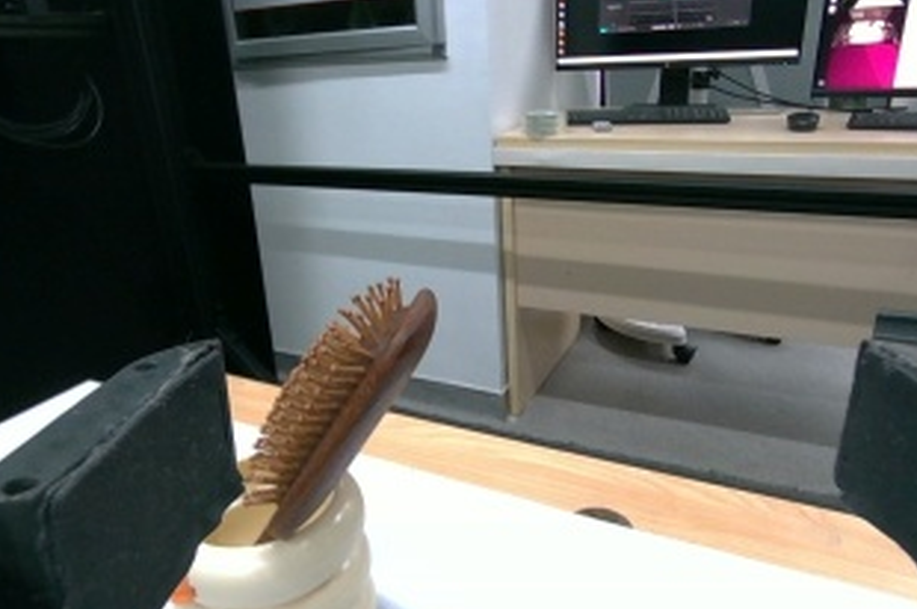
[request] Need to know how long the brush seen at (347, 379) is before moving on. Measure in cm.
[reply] Lengthwise, the brush seen at (347, 379) comes in at around 10.9 cm.
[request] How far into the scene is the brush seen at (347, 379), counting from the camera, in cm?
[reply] As far as I can tell, the brush seen at (347, 379) is 26.1 cm from the camera.
